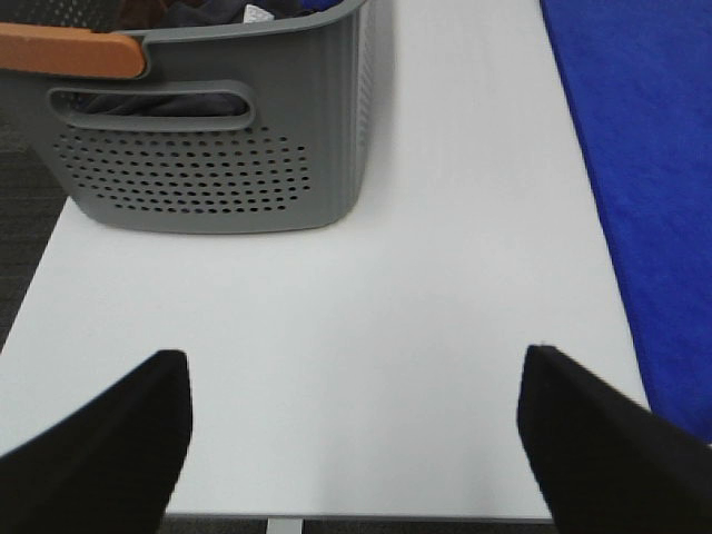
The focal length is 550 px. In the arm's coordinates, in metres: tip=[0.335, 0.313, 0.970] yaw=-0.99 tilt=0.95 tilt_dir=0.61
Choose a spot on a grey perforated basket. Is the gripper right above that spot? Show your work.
Grey perforated basket: at (273, 167)
Going straight down, the gripper lands at: (360, 526)
Error right in the image ≈ -0.056 m
Error up in the image ≈ 0.206 m
Image right, in the arm's axes = (cos(yaw), sin(yaw)) = (cos(-0.99), sin(-0.99)) = (0.549, -0.836)
Image up, in the arm's axes = (-sin(yaw), cos(yaw)) = (0.836, 0.549)
Move = error right × image right + error up × image up = -0.056 × (0.549, -0.836) + 0.206 × (0.836, 0.549) = (0.141, 0.160) m
Target = tip + move = (0.335, 0.313) + (0.141, 0.160) = (0.476, 0.473) m
Length of the move = √(0.141² + 0.160²) = 0.213 m
Lined up (within 0.02 m)? 0.213 ≥ 0.02, so no
